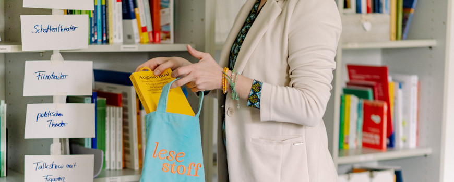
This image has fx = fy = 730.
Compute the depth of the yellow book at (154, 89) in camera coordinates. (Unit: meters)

Approx. 1.537 meters

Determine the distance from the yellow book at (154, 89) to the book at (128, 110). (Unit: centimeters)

Approx. 34.3 centimeters

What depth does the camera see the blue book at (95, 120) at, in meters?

Approx. 1.830 meters

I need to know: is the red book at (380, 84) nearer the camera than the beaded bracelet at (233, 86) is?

No

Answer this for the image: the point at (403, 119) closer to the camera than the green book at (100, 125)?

No

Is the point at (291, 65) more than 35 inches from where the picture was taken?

Yes

